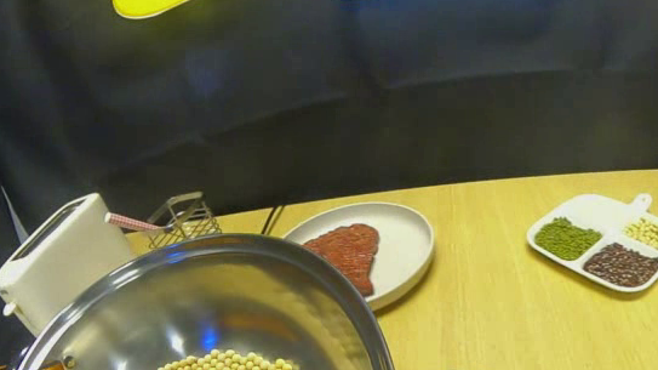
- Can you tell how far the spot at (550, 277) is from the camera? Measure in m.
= 0.346
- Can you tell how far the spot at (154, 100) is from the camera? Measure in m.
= 0.673
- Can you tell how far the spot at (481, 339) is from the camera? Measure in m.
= 0.301
